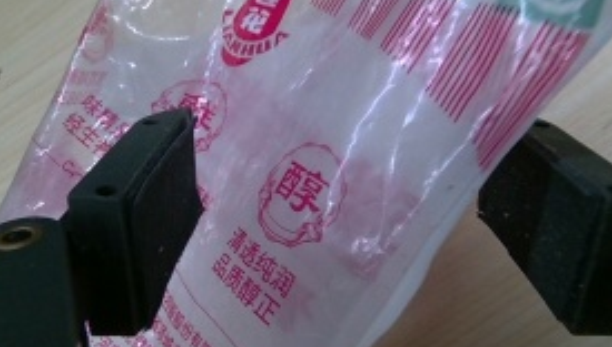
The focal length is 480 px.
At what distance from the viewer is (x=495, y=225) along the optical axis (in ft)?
0.319

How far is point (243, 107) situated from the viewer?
11.4 cm

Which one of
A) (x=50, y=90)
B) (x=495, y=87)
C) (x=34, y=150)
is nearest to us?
(x=495, y=87)

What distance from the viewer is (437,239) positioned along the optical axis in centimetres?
8.3

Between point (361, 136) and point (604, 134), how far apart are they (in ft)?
0.271

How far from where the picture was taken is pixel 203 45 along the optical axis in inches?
4.97

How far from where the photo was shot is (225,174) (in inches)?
4.17

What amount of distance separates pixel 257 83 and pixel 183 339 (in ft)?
0.191

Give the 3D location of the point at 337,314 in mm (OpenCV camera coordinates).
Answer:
(5, 25, 87)

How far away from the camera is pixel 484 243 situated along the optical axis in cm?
13.1

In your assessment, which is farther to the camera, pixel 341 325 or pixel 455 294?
pixel 455 294

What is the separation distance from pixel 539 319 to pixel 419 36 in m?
0.077

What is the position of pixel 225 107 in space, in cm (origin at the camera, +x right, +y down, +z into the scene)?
(-2.0, -1.6, 11.9)

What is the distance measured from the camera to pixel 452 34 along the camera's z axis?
3.45 inches

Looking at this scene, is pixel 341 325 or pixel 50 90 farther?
pixel 50 90

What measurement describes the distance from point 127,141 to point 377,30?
5.3cm

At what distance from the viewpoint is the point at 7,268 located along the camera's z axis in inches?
2.46

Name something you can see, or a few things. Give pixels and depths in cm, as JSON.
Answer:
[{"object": "bag", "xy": [361, 98], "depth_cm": 9.2}]
